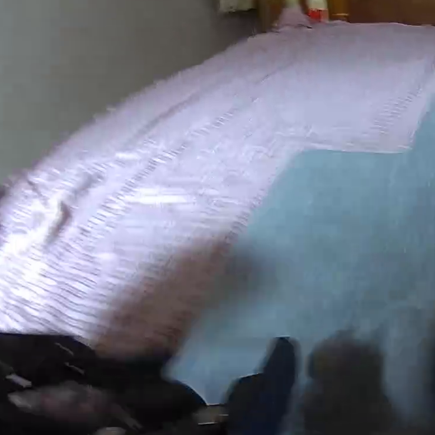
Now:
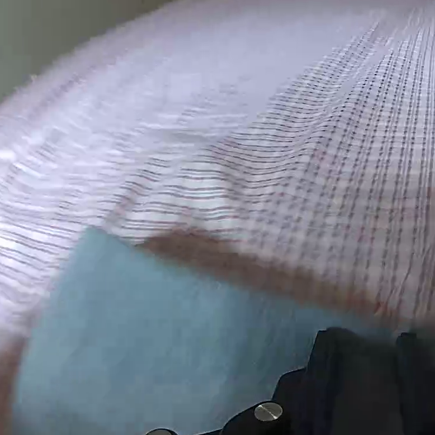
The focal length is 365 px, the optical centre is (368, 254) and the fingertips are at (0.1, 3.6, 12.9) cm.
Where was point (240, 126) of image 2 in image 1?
[356, 135]
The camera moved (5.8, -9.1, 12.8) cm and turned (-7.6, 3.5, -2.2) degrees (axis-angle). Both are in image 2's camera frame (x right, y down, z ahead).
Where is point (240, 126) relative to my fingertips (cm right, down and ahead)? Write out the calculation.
Match in image 1: (356, 135)
Lens distortion: too large to triangulate
Estimated depth ≈ 23.0 cm
Right of the camera ≈ -8.8 cm
Down from the camera ≈ -8.9 cm
From the fingertips = (right, down, depth) - fingertips = (-8.8, -8.9, 23.0) - (0.1, 3.6, 12.9) = (-8.9, -12.5, 10.1) cm
If I closed now, would that point be between the fingertips? no
